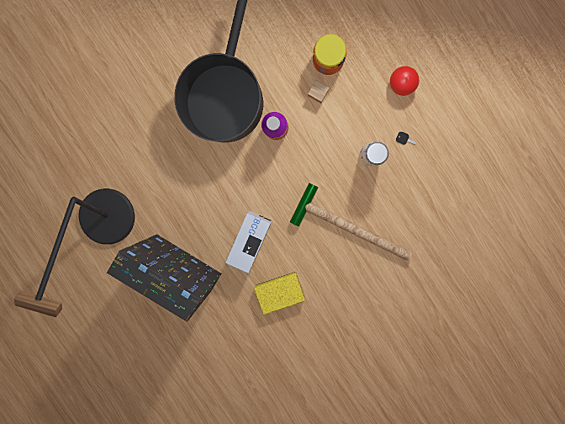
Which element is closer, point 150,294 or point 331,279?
point 150,294

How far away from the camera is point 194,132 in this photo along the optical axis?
120.3cm

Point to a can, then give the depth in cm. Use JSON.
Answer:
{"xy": [374, 154], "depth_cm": 115.5}

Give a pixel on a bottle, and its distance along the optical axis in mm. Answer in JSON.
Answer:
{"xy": [275, 125], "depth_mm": 1157}

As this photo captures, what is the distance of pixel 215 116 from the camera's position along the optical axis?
1.29 m

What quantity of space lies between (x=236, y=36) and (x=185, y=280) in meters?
0.56

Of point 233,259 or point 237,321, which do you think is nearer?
point 233,259

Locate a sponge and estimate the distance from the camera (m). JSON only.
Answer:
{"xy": [279, 293], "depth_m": 1.293}

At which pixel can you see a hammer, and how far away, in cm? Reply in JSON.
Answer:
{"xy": [342, 223], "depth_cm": 128.0}

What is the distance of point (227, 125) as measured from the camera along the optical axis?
1294 millimetres

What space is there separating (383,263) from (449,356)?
29.3 cm

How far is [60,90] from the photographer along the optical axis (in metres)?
1.31

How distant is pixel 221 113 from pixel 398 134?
0.44 m

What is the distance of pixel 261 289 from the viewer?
1.29 m

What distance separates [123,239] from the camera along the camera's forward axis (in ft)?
4.34

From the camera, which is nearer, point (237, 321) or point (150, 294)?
point (150, 294)

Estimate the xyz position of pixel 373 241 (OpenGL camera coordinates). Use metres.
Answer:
(0.227, -0.072, -1.280)

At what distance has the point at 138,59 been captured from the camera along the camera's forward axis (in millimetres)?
1294

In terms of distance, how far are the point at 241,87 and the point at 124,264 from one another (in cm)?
52.5

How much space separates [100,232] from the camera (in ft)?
4.33

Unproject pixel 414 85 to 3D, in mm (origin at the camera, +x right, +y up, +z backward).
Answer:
(312, 298, -1215)
